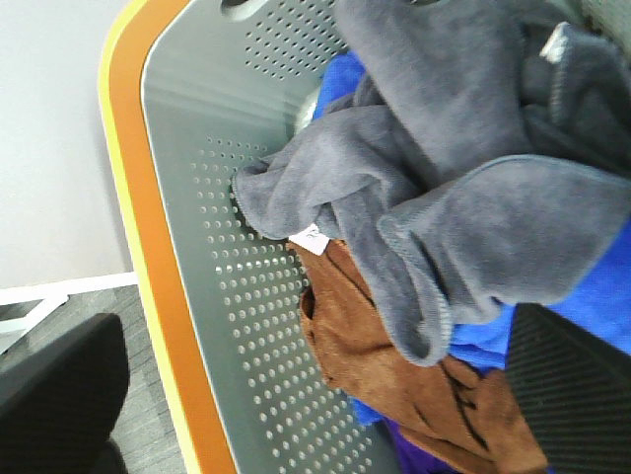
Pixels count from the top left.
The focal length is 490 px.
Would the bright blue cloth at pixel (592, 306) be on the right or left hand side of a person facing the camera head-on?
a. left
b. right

a. left

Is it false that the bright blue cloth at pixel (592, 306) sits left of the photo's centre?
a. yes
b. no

a. yes

